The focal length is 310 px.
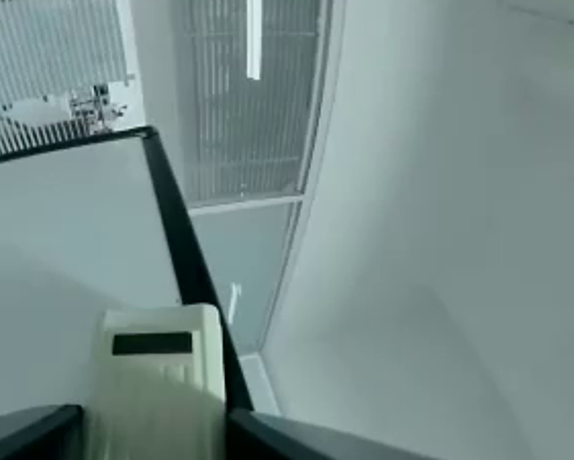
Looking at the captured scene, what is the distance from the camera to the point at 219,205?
126.2cm

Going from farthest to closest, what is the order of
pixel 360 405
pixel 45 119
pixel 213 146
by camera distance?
pixel 360 405
pixel 213 146
pixel 45 119

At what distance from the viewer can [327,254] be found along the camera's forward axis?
5.625 feet

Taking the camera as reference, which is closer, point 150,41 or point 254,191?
point 150,41

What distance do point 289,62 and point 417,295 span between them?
1.934 m

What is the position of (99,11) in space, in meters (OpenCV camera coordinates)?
(-0.469, -0.653, 0.684)

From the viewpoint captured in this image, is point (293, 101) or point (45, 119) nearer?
point (45, 119)

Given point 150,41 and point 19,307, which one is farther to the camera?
point 150,41

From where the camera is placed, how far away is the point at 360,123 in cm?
130.2

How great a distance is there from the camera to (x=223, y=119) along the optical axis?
1.065 m

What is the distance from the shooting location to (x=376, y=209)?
165.7 cm

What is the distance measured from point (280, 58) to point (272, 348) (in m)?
1.784

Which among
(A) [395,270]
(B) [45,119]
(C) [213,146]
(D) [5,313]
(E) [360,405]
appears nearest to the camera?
(D) [5,313]

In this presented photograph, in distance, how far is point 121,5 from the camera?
2.310 ft

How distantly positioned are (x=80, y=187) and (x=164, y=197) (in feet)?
0.263

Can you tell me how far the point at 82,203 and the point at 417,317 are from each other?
261.4 centimetres

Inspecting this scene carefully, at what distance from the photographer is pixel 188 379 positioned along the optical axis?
0.095 m

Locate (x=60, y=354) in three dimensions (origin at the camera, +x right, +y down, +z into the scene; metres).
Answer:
(-0.109, 0.063, 0.117)

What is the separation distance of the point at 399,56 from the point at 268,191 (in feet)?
2.451

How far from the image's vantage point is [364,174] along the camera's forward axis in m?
1.479

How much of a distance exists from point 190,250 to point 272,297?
166.1 cm

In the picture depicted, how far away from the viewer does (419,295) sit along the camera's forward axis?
7.856ft

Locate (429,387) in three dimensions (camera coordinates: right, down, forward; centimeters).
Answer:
(100.9, 98.8, 199.7)
